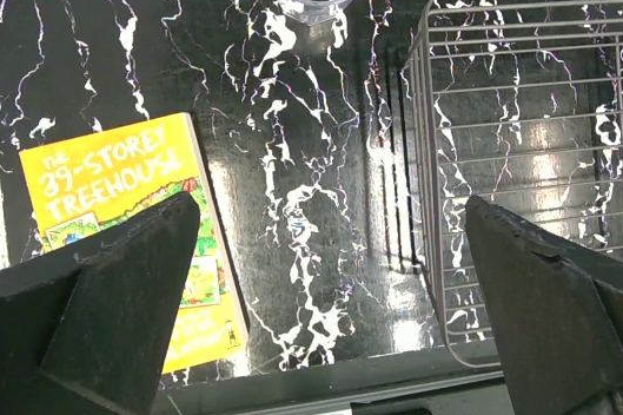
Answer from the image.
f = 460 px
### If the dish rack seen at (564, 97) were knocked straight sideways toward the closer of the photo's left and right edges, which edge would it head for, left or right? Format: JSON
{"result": "right"}

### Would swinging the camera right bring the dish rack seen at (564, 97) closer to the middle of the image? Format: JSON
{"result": "yes"}

